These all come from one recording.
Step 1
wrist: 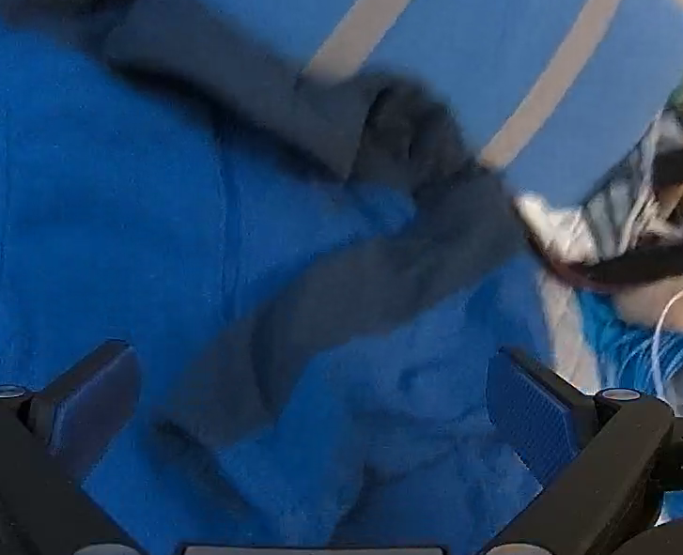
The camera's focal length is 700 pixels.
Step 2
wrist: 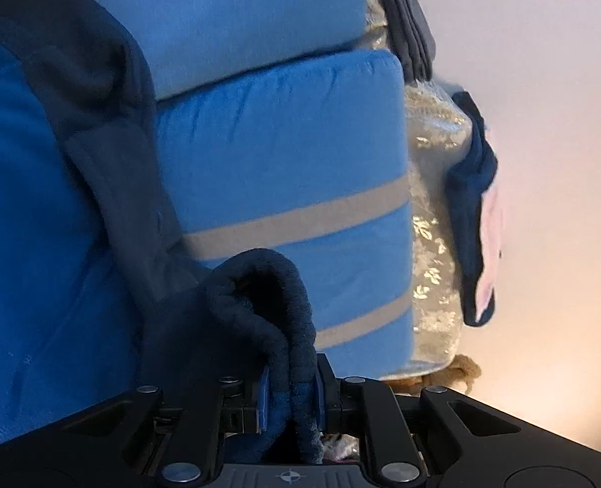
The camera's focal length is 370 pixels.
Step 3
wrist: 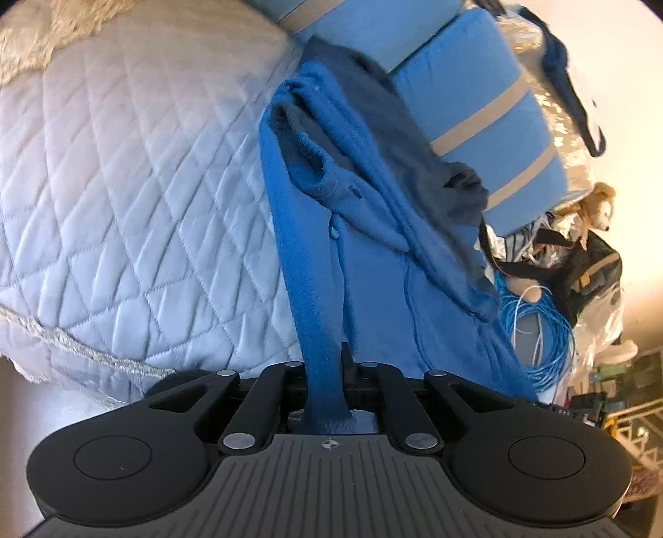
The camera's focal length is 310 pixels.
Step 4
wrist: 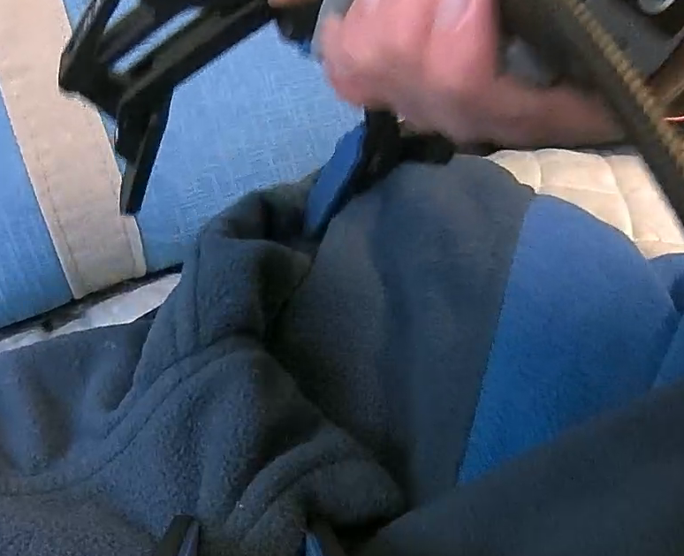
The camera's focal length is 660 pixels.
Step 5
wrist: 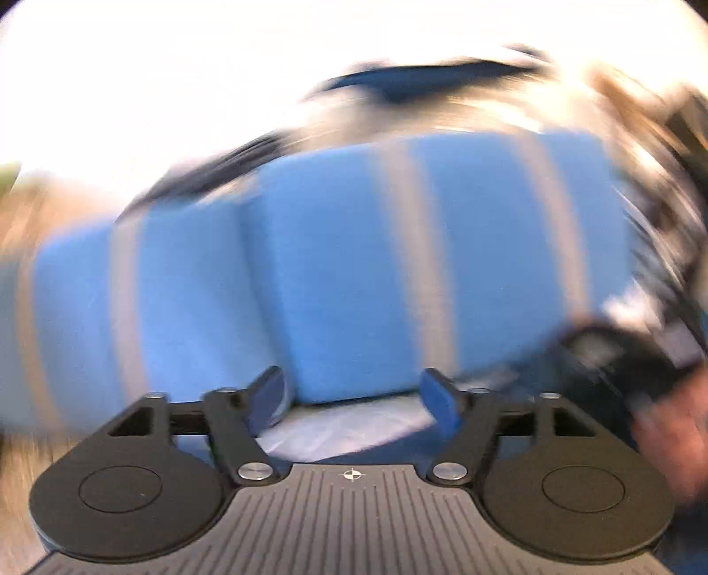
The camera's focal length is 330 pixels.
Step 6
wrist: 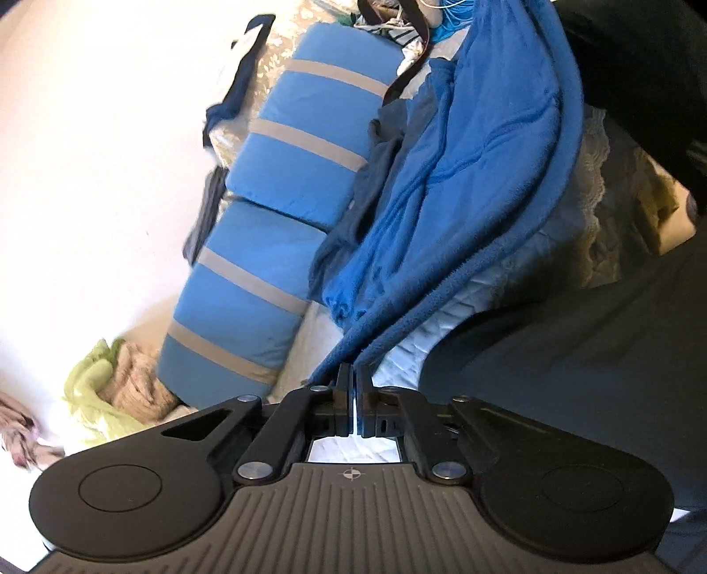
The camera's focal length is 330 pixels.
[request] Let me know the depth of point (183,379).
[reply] Looks like 77.8 centimetres.
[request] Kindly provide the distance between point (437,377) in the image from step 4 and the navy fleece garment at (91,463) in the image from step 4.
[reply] 9.4 centimetres
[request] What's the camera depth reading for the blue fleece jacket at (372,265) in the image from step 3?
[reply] That's 34.9 centimetres.
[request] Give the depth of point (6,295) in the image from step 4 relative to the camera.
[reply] Roughly 30.9 centimetres from the viewpoint.
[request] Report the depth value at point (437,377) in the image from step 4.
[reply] Roughly 17.4 centimetres from the viewpoint.
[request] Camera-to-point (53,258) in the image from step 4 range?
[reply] 31.3 centimetres, roughly.
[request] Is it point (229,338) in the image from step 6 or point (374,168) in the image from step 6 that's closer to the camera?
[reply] I'd say point (374,168) in the image from step 6.
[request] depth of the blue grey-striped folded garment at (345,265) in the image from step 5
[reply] About 36.6 centimetres from the camera.
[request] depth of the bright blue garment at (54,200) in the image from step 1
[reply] The camera is 37.1 centimetres from the bright blue garment at (54,200) in the image from step 1.
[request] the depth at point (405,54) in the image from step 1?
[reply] Roughly 63.2 centimetres.
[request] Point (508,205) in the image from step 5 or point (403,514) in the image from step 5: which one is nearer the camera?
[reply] Point (403,514) in the image from step 5 is the nearer one.
